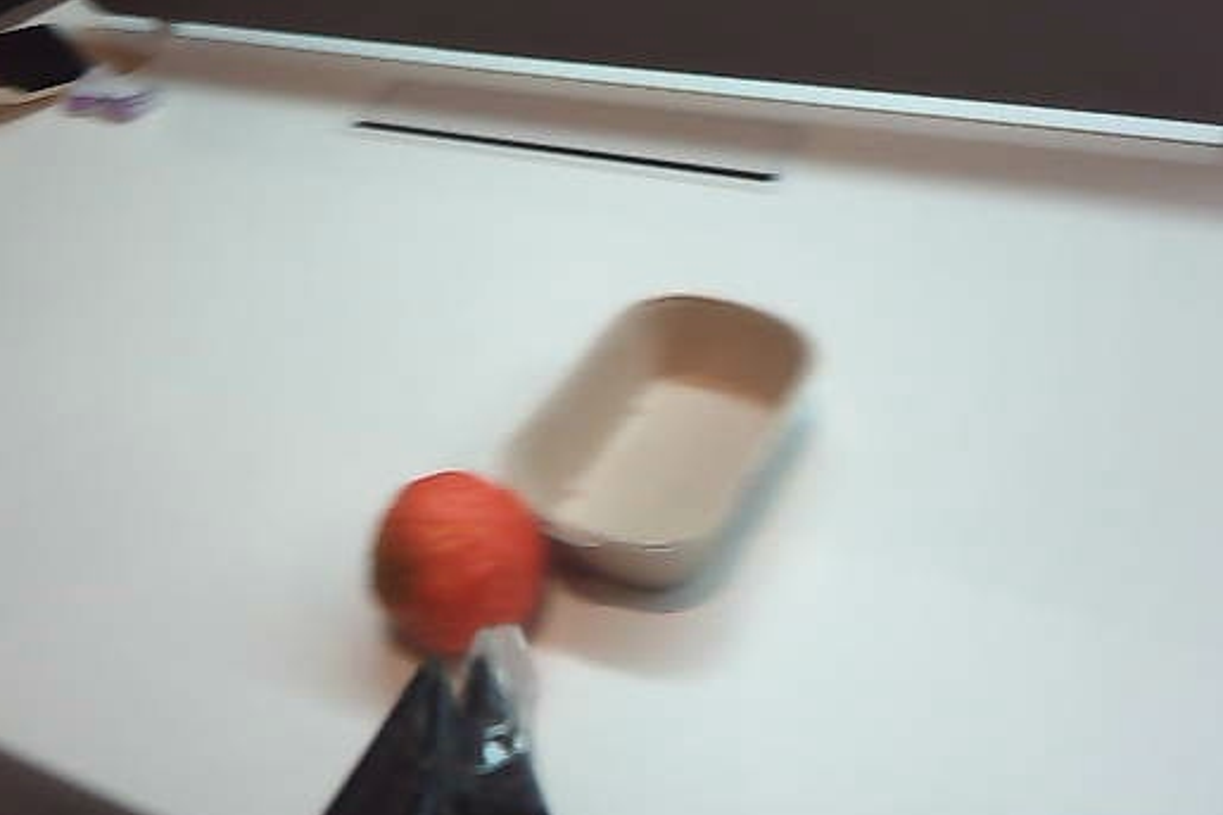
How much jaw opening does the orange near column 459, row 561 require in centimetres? Close to 7.4cm.
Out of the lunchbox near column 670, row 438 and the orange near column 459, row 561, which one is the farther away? That's the lunchbox.
